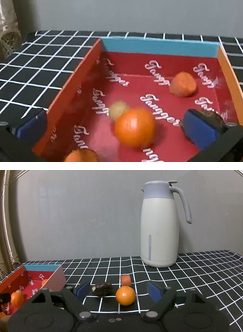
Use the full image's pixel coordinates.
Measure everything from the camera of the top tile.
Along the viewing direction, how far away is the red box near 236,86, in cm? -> Roughly 19.5 centimetres.
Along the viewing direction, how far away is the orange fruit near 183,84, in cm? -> Roughly 26.2 centimetres.
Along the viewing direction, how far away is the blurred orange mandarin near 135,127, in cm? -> Roughly 18.8 centimetres.
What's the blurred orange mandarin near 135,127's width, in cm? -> Roughly 4.0 centimetres.
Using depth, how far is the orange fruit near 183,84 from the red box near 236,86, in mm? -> Roughly 76 millimetres.
